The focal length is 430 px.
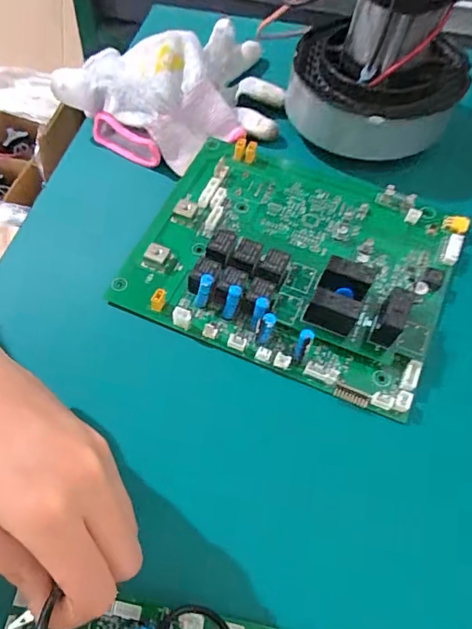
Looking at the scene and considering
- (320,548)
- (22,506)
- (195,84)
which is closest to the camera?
(22,506)

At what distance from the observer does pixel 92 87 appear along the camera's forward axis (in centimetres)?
35.1

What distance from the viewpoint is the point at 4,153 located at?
0.925 m

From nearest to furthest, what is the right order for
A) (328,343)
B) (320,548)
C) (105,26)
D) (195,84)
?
(320,548) < (328,343) < (195,84) < (105,26)

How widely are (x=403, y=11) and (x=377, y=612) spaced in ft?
1.176

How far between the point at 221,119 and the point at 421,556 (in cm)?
34.0

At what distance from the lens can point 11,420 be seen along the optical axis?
0.478 ft

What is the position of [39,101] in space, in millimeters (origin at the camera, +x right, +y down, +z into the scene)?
(-459, -476, 1028)

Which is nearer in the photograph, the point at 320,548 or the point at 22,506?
the point at 22,506

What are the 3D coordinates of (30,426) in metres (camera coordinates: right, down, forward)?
(-0.078, 0.042, 0.147)

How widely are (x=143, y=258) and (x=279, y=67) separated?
259mm

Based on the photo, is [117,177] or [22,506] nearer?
[22,506]

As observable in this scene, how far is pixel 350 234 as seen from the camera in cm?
33.1

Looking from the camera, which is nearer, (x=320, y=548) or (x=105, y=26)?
(x=320, y=548)

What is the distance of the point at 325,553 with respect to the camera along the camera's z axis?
0.727 ft

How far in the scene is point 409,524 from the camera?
234mm

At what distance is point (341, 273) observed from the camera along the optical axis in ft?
0.906

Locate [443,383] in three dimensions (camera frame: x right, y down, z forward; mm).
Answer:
(124, 46, 277)

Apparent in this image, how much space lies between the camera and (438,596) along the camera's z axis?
212 mm

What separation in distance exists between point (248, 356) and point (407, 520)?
0.420 feet

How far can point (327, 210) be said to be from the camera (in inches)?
13.47

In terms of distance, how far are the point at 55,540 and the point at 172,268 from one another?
0.671ft

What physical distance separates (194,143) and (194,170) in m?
0.027
